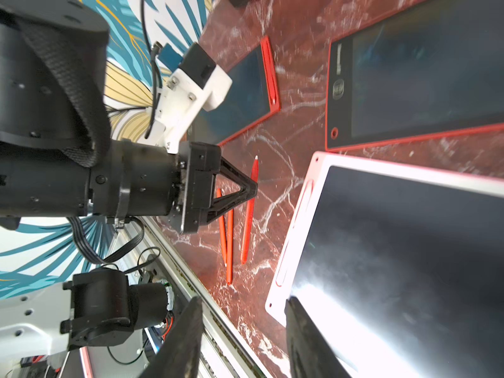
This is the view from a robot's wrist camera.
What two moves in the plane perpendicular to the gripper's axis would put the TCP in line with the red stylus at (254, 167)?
1.5 cm right; 2.1 cm down
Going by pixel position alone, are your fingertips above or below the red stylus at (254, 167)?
Below
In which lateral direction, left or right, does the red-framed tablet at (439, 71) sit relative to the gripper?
Right
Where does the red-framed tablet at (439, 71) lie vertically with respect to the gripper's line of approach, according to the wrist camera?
8.8 cm up
